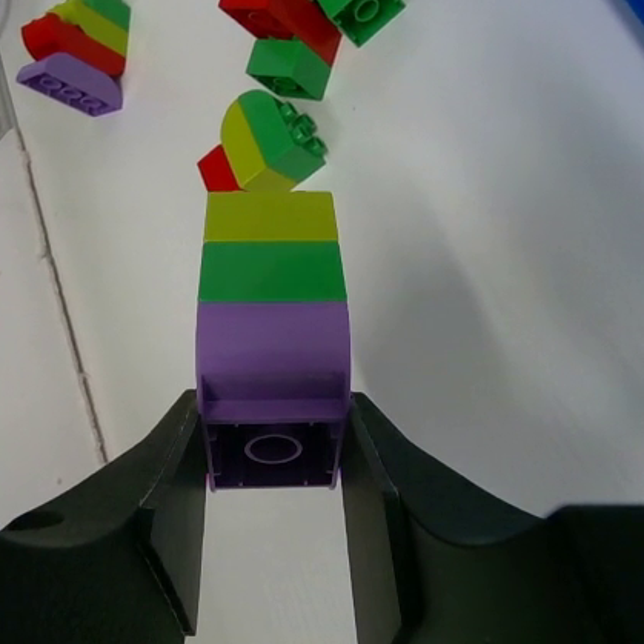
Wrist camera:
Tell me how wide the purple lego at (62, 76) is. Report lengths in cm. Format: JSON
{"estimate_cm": 3.2}
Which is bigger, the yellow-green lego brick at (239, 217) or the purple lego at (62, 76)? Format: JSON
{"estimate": "purple lego"}
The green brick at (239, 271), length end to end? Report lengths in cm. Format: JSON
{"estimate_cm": 3.1}
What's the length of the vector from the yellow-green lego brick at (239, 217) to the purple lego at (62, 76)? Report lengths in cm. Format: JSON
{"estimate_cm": 30.9}
